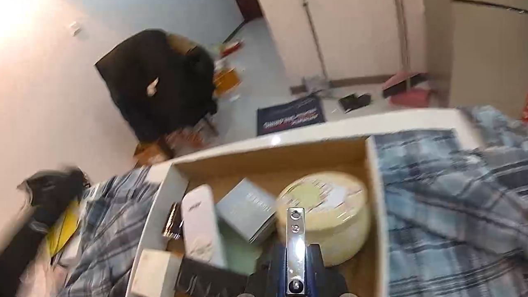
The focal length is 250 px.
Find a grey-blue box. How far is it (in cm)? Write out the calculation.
Position in the image: (247, 210)
Endpoints: (233, 229), (266, 192)
Size in the image = √((266 − 233)² + (229 − 192)²) = 50 px
True size ≈ 4.8 cm
Distance = focal length × true size ÷ size in the image = 250 × 4.8 ÷ 50 = 24.0 cm
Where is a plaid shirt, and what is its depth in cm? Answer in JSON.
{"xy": [476, 239], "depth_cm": 17.0}
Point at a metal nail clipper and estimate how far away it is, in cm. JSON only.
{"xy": [296, 247], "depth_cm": 11.6}
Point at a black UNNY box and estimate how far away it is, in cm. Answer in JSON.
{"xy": [205, 281], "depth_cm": 18.4}
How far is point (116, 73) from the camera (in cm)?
102.4
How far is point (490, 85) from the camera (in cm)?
87.0
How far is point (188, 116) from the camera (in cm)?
134.2
